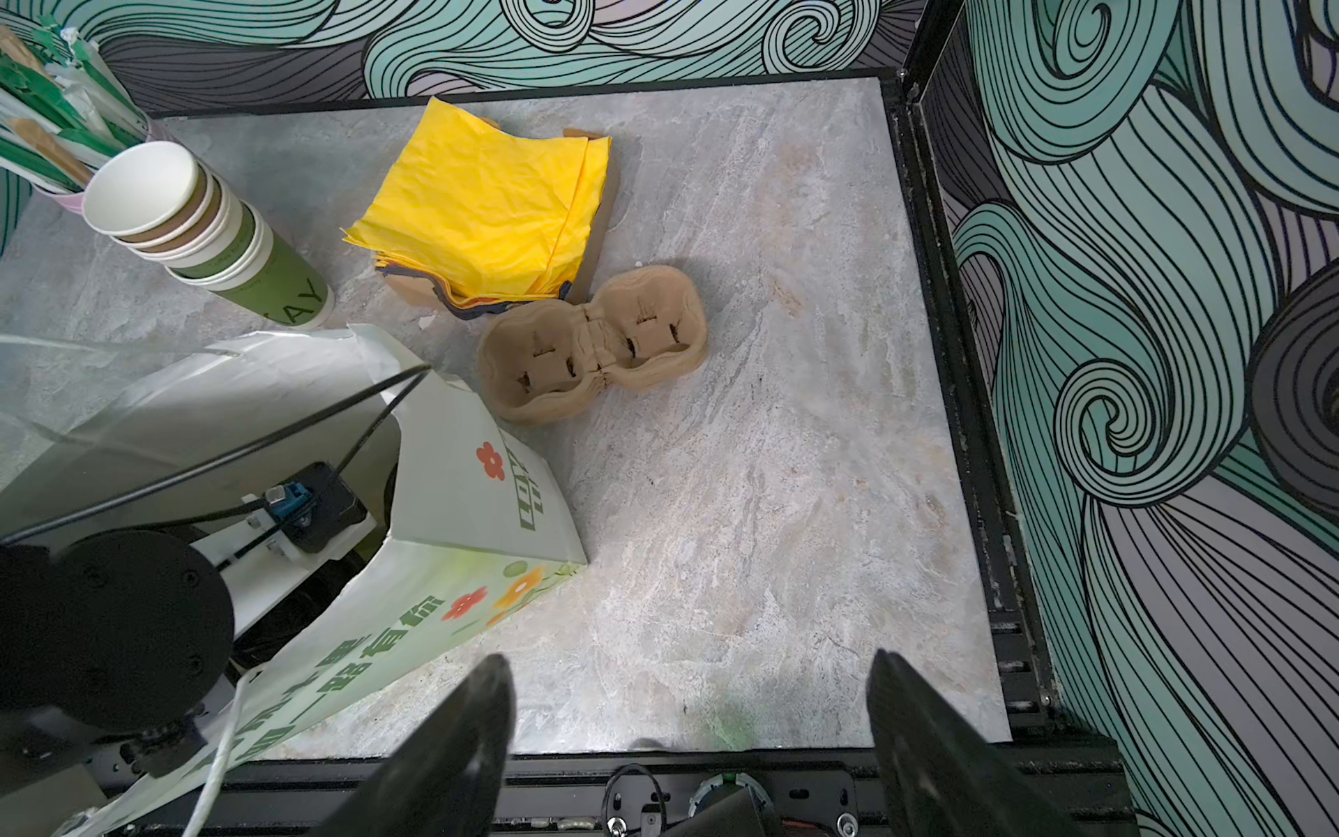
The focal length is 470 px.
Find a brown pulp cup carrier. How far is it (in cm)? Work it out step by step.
Pixel: (555, 350)
Opposite edges: (481, 381), (703, 311)
Apparent size = √((703 - 481)² + (381 - 311)²) = 233 px
Physical size ≈ 22.0 cm
Depth = focal length · physical size / apparent size = 470 · 22.0 / 233 = 44.4 cm
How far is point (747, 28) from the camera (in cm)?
60.8
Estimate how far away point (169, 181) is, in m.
0.384
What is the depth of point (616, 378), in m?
0.440
